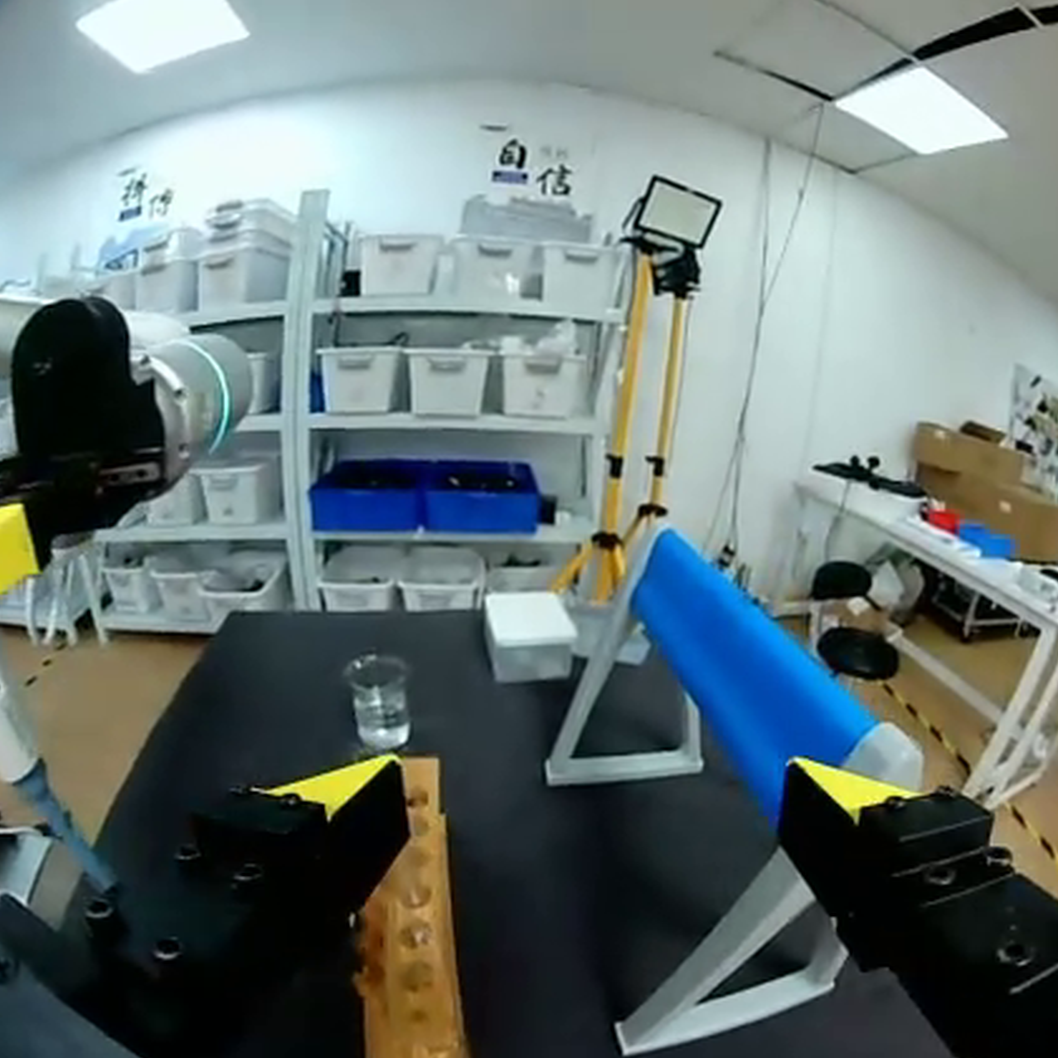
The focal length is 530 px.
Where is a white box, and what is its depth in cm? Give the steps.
Location: (530, 633)
Edge pixels: (484, 636), (578, 636)
Apparent size = 578 − 484 = 94 px
True size ≈ 11.7 cm
Distance = focal length × true size ÷ apparent size = 530 × 11.7 ÷ 94 = 66.0 cm
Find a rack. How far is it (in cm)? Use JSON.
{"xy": [414, 930], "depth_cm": 25.1}
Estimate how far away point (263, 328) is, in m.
1.805
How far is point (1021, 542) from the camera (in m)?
2.302
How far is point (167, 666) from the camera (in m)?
1.648
